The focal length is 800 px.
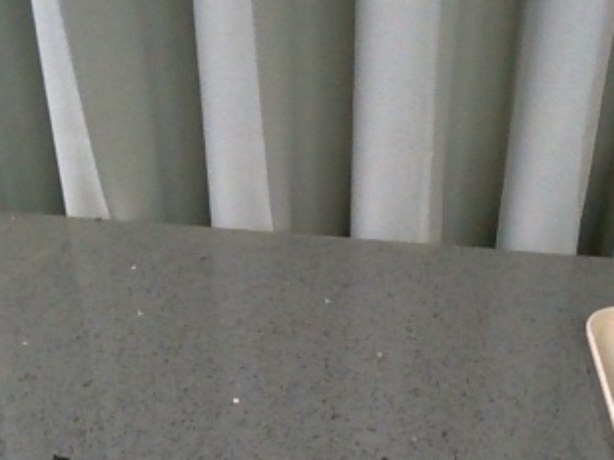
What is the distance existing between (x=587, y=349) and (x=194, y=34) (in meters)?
0.399

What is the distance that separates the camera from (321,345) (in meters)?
0.557

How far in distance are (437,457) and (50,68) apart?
441 millimetres

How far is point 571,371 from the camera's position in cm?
52.7

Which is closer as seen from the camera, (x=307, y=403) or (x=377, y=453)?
(x=377, y=453)

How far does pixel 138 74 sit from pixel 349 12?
0.185 metres

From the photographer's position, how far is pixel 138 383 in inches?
20.23

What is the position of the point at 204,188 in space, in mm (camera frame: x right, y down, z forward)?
(-95, -37, 750)

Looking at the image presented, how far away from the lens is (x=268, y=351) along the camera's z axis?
0.549m

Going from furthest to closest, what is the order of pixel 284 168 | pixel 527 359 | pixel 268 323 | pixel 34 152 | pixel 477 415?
pixel 34 152
pixel 284 168
pixel 268 323
pixel 527 359
pixel 477 415

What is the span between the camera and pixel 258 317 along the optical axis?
591 millimetres

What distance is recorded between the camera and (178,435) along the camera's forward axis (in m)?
0.467

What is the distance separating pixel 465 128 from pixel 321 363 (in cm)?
25.6

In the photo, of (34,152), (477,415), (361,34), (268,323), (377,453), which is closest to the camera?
(377,453)

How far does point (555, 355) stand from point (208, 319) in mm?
251

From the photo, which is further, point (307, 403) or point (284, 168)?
point (284, 168)

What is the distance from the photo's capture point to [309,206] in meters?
0.736

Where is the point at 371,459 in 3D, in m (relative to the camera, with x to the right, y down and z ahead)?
(0.037, 0.132, 0.446)

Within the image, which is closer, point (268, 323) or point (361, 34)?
point (268, 323)

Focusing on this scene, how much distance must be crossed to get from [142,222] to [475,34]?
33.4 cm

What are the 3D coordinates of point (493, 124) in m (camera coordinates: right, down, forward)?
(0.158, -0.088, 0.682)

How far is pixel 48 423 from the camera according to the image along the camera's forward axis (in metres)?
0.477

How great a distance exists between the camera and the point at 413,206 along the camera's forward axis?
2.268ft
